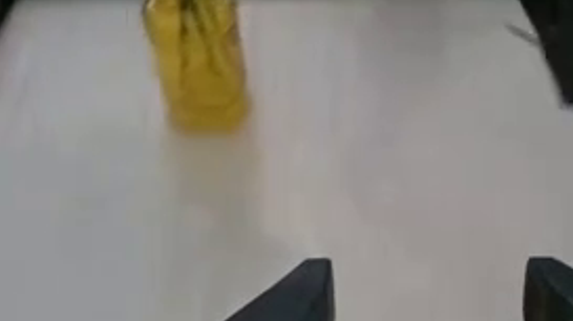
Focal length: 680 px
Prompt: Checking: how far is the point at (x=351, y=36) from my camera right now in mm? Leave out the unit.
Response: 589

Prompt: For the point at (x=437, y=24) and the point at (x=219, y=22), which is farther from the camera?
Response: point at (x=437, y=24)

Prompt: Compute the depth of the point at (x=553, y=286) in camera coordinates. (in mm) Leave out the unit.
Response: 90

